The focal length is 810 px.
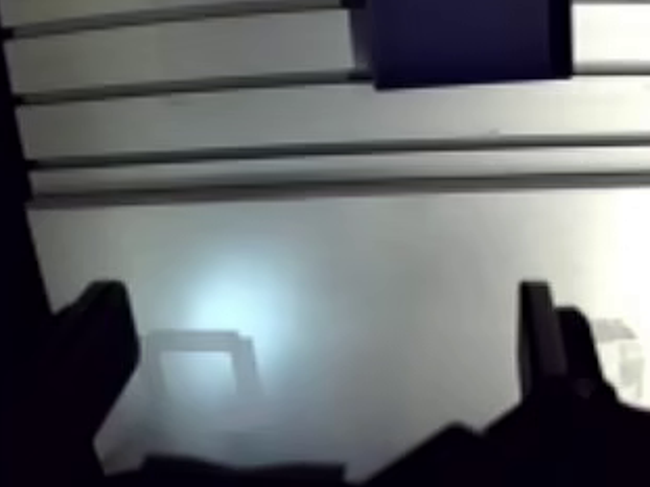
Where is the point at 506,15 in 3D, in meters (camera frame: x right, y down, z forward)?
(0.113, -0.144, 0.484)

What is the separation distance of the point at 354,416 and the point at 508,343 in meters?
0.137

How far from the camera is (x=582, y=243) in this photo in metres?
0.543

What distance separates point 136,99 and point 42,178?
0.104 metres

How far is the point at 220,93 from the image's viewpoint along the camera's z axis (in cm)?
53.8

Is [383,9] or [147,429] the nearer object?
[383,9]

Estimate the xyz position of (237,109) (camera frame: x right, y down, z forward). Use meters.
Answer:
(-0.061, -0.090, 0.541)

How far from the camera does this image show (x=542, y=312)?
0.145m

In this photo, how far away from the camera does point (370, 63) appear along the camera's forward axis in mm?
495

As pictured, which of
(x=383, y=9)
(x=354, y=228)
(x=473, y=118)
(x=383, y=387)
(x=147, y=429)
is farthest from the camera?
(x=147, y=429)

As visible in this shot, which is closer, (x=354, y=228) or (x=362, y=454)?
(x=354, y=228)

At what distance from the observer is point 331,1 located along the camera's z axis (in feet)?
1.660

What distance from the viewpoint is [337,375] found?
61.0cm

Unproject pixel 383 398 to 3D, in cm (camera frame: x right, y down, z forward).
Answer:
(4.4, 12.0, 61.4)

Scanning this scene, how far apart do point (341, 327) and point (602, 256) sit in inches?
7.75

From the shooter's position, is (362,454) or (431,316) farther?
(362,454)

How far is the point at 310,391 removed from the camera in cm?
61.9

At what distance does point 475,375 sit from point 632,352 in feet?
0.397

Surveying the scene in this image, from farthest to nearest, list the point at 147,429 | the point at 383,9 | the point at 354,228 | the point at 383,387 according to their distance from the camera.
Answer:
the point at 147,429, the point at 383,387, the point at 354,228, the point at 383,9

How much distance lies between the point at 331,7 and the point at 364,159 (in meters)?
0.107

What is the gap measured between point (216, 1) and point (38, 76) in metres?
0.147

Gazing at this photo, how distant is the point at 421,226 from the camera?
550mm

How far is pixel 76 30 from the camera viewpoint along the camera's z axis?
0.533m
